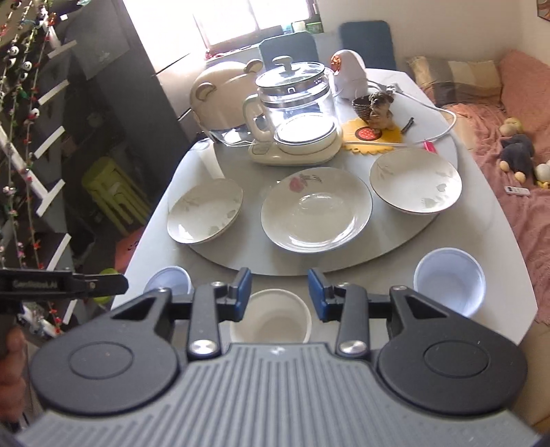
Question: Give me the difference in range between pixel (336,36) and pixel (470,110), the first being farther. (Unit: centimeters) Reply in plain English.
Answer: My estimate is 20.1 centimeters.

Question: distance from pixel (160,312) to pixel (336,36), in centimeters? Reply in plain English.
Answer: About 182.7 centimeters, straight-line.

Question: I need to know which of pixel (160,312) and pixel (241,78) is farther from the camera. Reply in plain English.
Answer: My answer is pixel (241,78).

